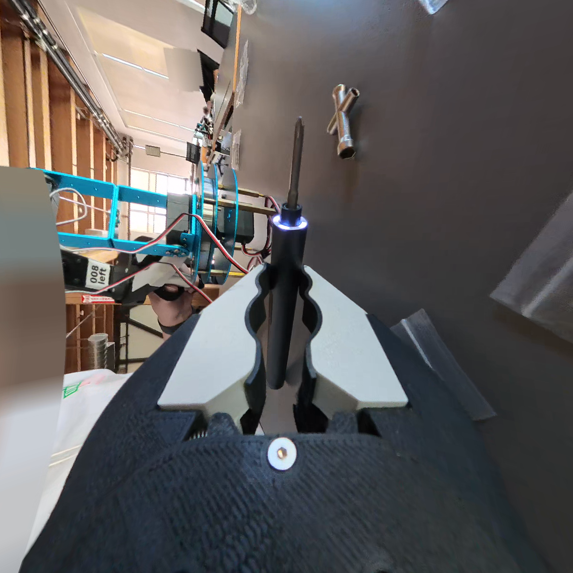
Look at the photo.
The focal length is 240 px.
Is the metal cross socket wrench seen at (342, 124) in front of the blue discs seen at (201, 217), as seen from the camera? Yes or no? yes
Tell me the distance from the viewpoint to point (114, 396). roughly 6.5 centimetres
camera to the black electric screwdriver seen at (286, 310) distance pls roughly 13.8 centimetres
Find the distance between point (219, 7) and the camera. roughly 226.0 centimetres
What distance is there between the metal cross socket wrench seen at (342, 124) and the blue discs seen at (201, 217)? roughly 12.1 centimetres
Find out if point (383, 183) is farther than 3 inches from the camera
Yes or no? yes
